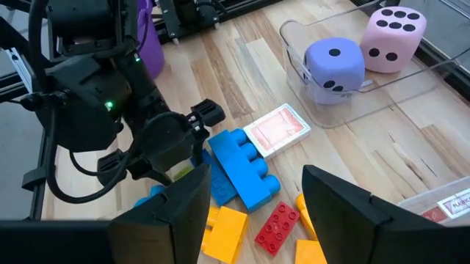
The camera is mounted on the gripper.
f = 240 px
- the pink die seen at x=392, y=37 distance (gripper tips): 39 cm
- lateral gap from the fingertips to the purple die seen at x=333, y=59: 14 cm to the right
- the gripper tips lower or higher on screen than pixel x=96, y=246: higher
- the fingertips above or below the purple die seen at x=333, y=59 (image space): below
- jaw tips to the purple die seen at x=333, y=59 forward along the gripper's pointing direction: 28 cm
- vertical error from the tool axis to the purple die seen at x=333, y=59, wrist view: 3 cm up
